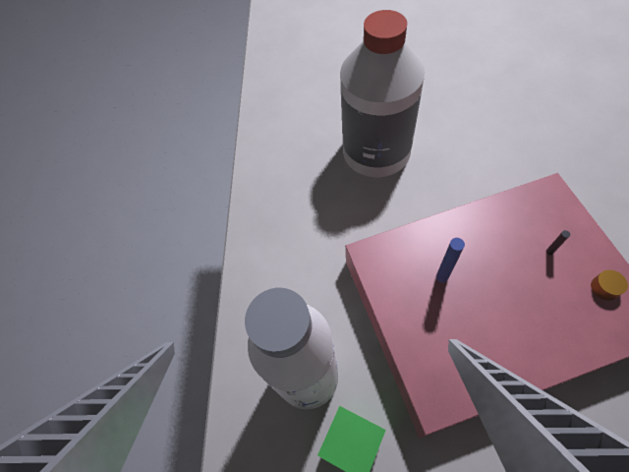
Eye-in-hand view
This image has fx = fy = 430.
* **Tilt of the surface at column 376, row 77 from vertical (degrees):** 36
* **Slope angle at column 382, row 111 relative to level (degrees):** 90
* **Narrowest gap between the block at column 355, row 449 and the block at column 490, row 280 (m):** 0.022
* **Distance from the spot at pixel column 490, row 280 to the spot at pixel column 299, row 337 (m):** 0.182
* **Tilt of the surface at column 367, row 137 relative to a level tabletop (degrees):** 90
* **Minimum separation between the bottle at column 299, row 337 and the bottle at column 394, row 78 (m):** 0.165
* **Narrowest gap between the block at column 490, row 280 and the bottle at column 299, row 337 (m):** 0.037
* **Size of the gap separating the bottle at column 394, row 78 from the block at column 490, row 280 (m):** 0.068
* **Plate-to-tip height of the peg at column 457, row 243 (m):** 0.054
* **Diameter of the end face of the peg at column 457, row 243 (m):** 0.009
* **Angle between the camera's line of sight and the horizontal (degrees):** 61
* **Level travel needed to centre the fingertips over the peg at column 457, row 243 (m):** 0.121
